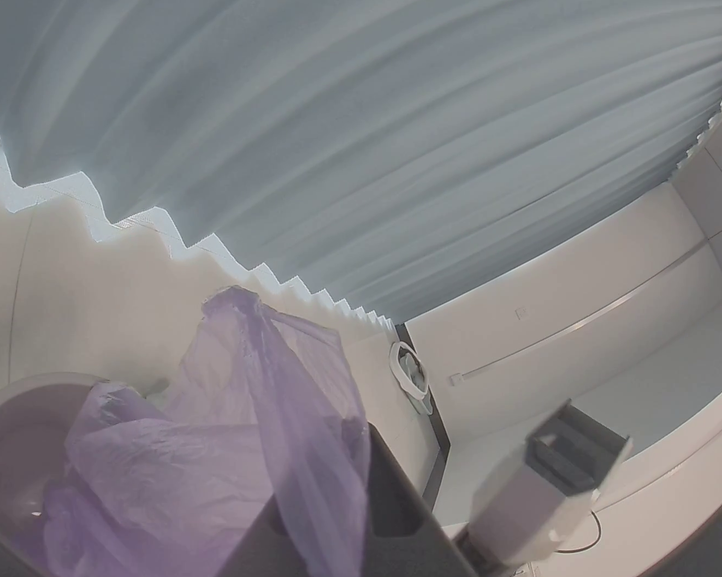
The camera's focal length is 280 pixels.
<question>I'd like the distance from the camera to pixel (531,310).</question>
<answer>Maybe 192.1 cm.</answer>
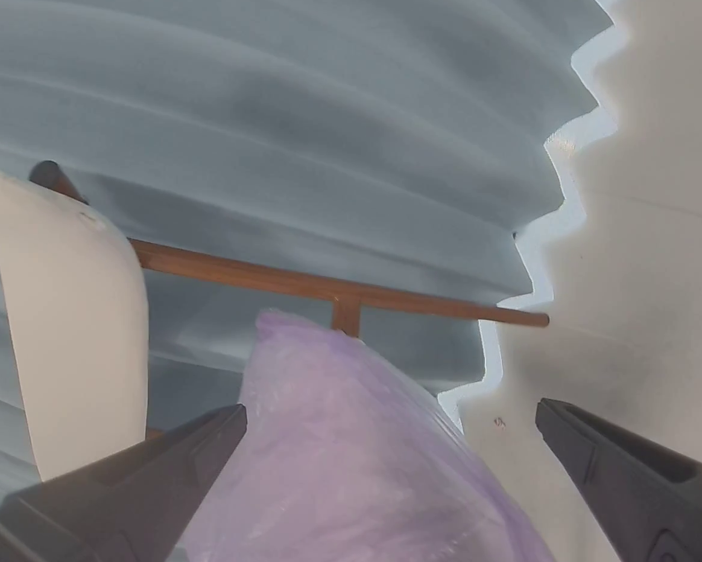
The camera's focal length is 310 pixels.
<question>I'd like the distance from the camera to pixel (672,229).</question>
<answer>Maybe 30.2 cm.</answer>
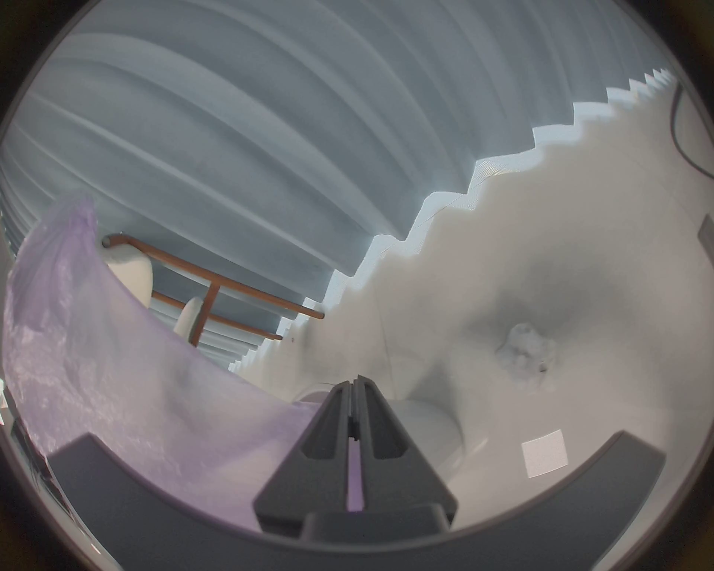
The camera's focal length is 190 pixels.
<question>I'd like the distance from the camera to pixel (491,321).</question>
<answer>Maybe 28.8 cm.</answer>
